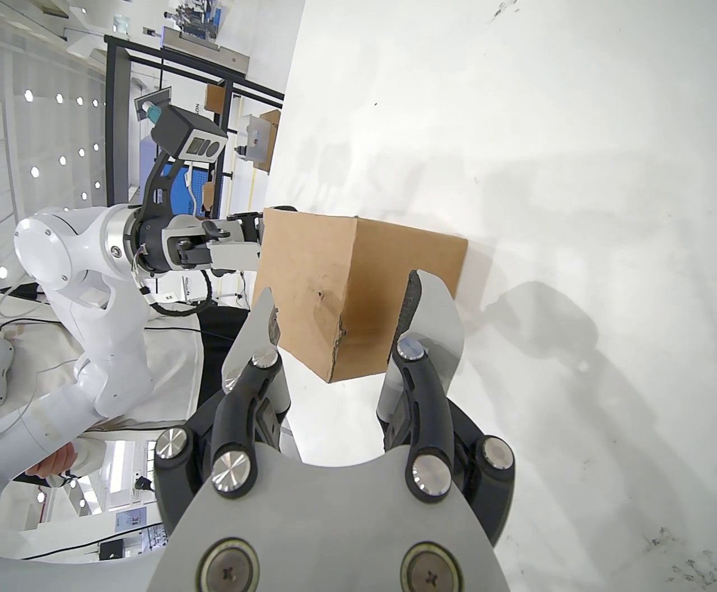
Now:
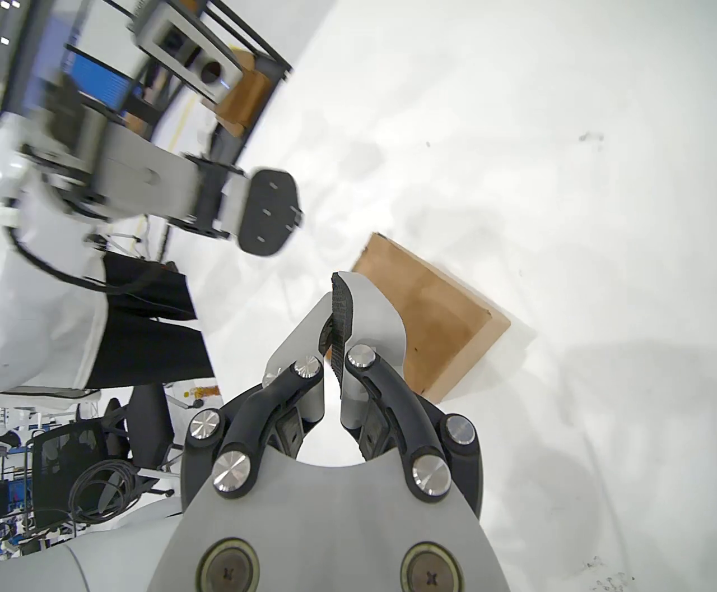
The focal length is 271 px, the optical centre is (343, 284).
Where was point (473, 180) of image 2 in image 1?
[416, 122]
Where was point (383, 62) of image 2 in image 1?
[336, 63]
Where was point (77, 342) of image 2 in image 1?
[184, 381]
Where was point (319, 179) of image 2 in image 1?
[313, 186]
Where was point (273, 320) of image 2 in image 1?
hidden
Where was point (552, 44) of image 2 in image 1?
out of view
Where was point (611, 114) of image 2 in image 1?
out of view
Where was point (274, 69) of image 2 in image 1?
hidden
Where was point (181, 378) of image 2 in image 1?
hidden
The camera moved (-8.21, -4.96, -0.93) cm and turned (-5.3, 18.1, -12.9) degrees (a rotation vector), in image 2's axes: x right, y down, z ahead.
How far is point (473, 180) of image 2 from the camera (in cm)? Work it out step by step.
In image 1: (416, 122)
Lens distortion: small
Without the rotation = (416, 122) rotated by (5.3, -18.1, 12.9) degrees = (368, 108)
Parallax in x = 368 - 473 = -105 px
Pixels from centre = 368 - 343 = 25 px
Depth = (focal length · move right - pixels from centre · move ahead) / parallax = (271 · (-8.21) - 25 · (-0.93)) / (-105) = (-2224.91 - (-23.25)) / (-105) = -2201.66 / (-105) = 21.0 cm
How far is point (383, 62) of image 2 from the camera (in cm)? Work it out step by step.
In image 1: (336, 63)
Lens distortion: too large to triangulate
Depth by eye ≈ 28.4 cm
